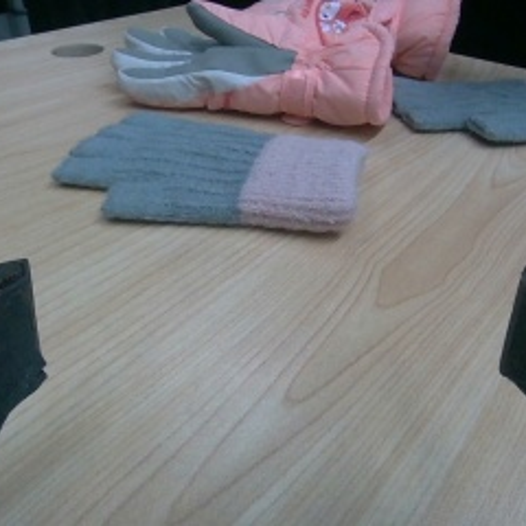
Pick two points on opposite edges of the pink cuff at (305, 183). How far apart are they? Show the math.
Physical size ≈ 5.1 cm
Opposite edges: (248, 177), (355, 189)
Size in the image = sqrt((355 - 248)^2 + (189 - 177)^2) = 108 px
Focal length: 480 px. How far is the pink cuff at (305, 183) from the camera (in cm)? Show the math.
Distance = focal length * physical size / size in the image = 480 * 5.1 / 108 = 22.7 cm
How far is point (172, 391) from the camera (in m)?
0.153
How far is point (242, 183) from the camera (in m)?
0.236
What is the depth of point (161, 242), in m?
0.215
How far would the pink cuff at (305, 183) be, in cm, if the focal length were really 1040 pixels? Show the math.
Distance = focal length * physical size / size in the image = 1040 * 5.1 / 108 = 49.1 cm
